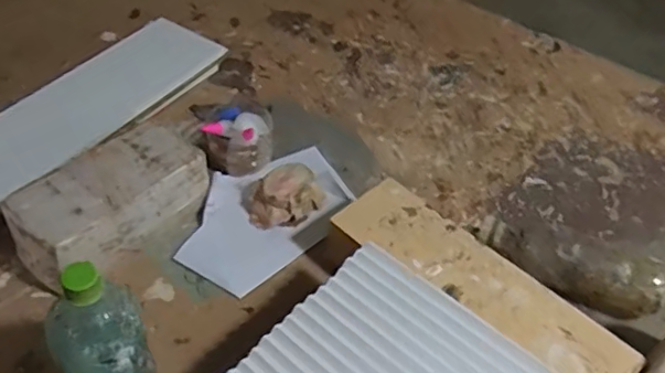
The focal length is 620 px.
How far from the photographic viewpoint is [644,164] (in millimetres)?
902

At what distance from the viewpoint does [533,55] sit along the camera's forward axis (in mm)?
1058

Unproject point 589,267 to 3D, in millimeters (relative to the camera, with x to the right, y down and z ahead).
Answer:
(289, 92, 725)

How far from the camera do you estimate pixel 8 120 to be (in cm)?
80.7

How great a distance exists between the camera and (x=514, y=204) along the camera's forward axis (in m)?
0.862

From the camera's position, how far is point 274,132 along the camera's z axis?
2.999 feet

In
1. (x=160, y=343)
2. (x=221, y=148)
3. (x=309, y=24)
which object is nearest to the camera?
(x=160, y=343)

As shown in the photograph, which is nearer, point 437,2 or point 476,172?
point 476,172

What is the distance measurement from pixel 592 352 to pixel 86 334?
18.99 inches

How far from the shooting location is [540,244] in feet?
2.454

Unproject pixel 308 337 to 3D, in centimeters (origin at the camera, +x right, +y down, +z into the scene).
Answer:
(-2.3, 14.1, 57.7)

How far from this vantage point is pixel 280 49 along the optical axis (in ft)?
3.501

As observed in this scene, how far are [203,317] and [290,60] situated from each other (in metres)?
0.518

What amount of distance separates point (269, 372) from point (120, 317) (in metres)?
0.141

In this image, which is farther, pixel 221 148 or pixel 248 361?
pixel 221 148

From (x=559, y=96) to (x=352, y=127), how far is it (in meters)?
0.329

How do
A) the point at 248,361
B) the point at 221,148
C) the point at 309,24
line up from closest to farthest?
the point at 248,361 < the point at 221,148 < the point at 309,24

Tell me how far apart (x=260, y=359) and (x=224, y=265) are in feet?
0.689

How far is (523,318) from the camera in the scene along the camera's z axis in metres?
0.657

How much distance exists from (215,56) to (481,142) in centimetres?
41.8

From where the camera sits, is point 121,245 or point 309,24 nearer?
point 121,245

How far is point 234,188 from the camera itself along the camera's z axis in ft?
2.725

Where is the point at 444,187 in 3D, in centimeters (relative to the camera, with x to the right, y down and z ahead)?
(15.4, 0.1, 87.5)
